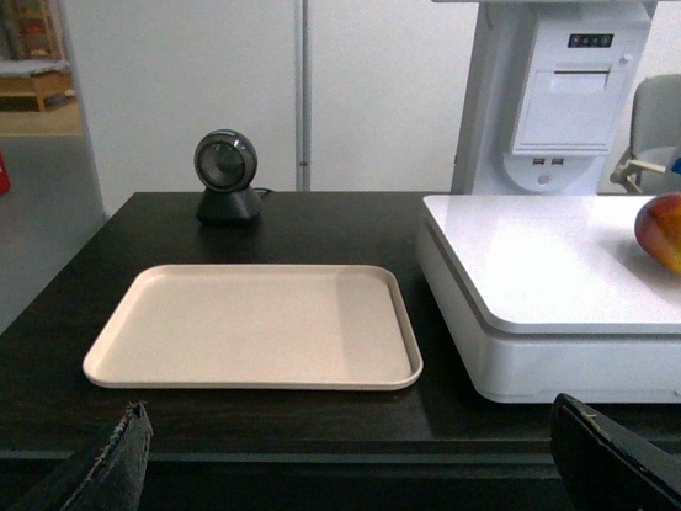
| side offset from the gripper to the mango at (666, 233) | Right 28.9 cm |
| gripper approach distance the mango at (666, 233) | 29.8 cm |
